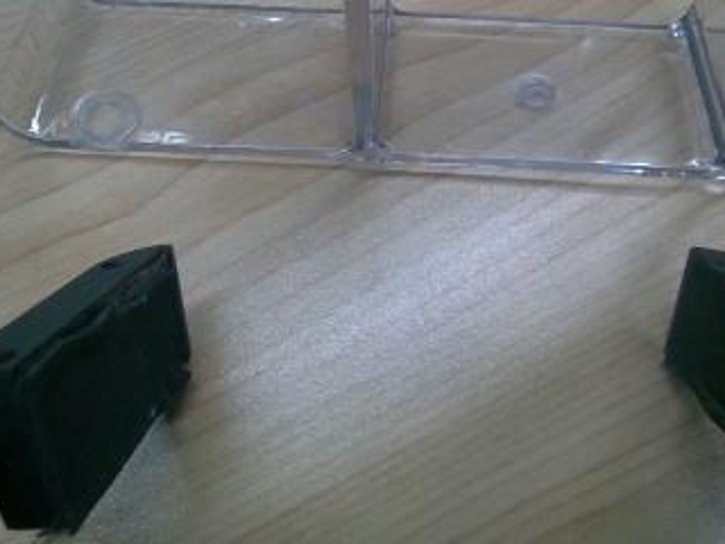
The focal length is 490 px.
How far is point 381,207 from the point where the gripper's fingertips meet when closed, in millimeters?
13

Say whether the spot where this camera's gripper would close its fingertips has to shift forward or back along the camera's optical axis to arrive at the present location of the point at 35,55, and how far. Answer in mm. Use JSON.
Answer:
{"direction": "forward", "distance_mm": 23}

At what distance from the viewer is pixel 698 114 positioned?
115mm

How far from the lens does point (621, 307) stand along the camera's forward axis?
9.7cm

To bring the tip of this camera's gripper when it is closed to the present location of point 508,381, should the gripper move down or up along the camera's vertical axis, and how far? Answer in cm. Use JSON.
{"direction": "down", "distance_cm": 2.6}

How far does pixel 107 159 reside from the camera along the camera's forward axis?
117 millimetres

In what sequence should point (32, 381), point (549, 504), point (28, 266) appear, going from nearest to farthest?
point (32, 381), point (549, 504), point (28, 266)

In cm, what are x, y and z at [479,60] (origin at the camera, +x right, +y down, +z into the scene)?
(3.0, -5.4, 12.4)

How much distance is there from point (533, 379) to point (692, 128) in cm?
7.6

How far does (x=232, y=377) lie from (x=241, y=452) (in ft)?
0.045

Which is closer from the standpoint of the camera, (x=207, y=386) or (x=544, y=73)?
(x=207, y=386)

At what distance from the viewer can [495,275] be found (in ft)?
0.331

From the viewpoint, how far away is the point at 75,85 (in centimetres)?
12.6

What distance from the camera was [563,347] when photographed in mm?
94

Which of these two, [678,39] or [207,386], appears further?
[678,39]

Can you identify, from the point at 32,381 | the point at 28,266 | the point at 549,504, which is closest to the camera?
the point at 32,381

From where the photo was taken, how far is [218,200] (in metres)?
0.111

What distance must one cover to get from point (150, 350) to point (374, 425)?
41 millimetres

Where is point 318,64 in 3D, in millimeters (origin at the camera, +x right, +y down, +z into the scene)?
(-11, -52, 125)

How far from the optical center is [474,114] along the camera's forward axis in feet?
0.384

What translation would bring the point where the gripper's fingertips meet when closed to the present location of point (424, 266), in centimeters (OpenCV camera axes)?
(0.1, 0.3, -0.5)

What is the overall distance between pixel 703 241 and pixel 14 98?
0.164 metres

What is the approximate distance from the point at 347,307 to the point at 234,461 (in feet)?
0.115

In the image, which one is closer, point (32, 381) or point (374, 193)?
point (32, 381)

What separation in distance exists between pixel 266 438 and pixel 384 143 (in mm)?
69

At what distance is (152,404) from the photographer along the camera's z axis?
77mm

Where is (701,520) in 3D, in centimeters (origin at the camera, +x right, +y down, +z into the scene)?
(5.9, 4.3, 8.1)
